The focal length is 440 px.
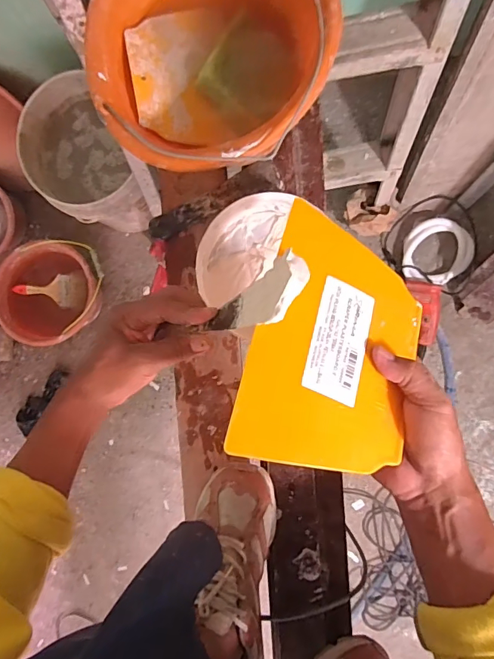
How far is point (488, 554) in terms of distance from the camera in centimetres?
34.7

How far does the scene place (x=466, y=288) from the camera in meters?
1.18

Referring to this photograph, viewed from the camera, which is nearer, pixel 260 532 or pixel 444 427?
pixel 444 427

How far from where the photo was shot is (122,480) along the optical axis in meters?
1.34

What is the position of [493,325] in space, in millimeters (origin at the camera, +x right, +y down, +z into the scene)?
(688, -10, 1270)

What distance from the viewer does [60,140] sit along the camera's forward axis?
1.09 metres

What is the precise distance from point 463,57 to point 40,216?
1.17 meters

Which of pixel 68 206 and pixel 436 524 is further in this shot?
pixel 68 206

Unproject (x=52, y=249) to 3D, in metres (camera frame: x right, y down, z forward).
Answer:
(-0.536, -0.219, 1.177)

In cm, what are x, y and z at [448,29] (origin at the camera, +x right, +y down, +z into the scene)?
(26.7, -39.9, 61.3)

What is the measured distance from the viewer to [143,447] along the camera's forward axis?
1334 mm

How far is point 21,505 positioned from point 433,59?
0.76 m

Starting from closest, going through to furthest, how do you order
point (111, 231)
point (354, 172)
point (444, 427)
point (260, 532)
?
point (444, 427), point (260, 532), point (354, 172), point (111, 231)

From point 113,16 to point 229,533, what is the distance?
606mm

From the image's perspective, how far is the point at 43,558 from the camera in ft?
1.17

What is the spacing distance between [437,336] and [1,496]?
1.19m

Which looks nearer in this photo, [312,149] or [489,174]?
[312,149]

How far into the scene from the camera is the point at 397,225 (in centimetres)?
128.1

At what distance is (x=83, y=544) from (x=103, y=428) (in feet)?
1.23

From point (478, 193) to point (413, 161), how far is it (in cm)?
17.5

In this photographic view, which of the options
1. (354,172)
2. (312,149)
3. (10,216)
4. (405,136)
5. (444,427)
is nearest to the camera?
(444,427)

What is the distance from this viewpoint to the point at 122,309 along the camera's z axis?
395 mm

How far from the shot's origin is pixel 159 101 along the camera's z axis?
49.3 cm
